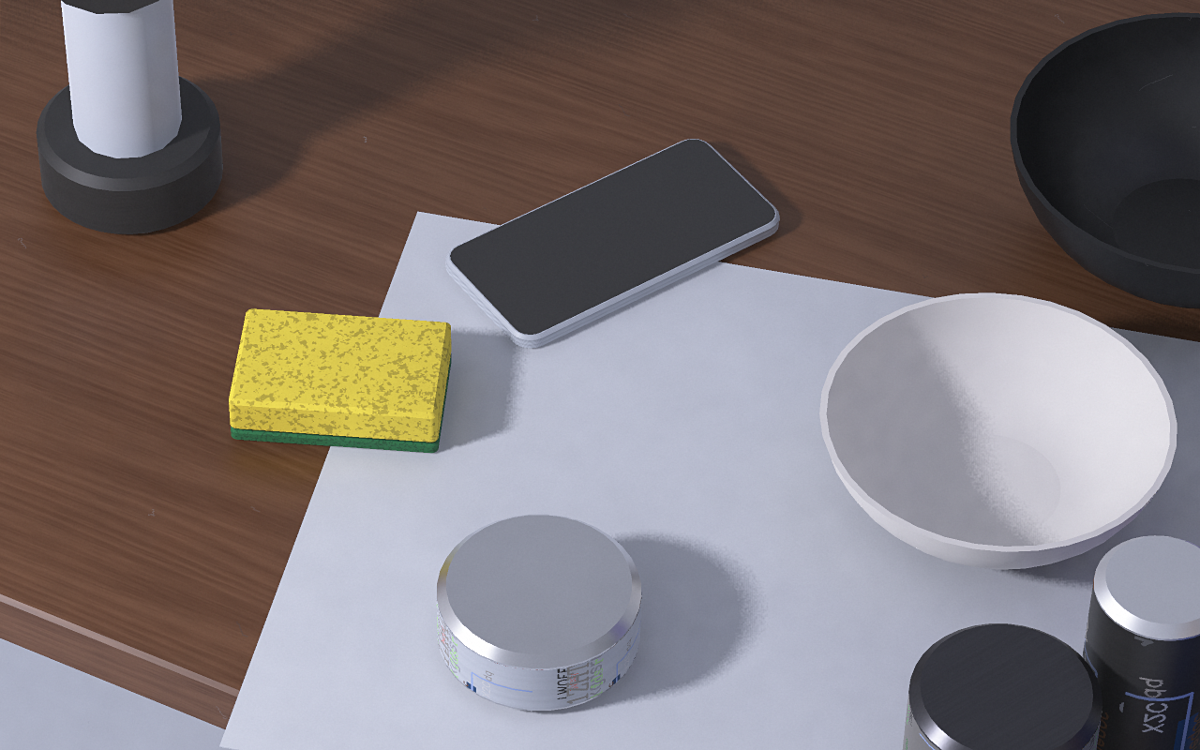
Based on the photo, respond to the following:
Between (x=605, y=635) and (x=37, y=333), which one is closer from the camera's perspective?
(x=605, y=635)

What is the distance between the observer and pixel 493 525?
1774 mm

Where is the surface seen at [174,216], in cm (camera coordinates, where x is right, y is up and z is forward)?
(-19.5, 7.3, 194.0)

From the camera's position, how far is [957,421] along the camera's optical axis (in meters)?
1.862

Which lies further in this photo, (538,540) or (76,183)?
(76,183)

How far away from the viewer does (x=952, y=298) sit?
73.09 inches

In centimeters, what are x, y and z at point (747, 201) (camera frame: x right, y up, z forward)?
(6.8, 8.0, 195.3)

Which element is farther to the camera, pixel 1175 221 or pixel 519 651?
pixel 1175 221

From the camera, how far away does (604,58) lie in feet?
6.672

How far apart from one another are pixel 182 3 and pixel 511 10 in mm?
160

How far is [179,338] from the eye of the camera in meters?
1.898

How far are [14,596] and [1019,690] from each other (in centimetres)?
44.3

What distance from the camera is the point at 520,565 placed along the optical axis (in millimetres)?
1759

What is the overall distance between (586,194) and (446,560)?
25.5cm

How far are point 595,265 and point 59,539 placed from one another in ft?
0.921

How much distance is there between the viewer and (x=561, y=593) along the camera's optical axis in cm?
174.8

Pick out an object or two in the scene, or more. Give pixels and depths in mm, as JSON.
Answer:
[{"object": "can", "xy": [538, 612], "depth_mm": 1741}, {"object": "sponge", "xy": [340, 381], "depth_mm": 1846}]

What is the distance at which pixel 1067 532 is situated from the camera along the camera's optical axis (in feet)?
5.956
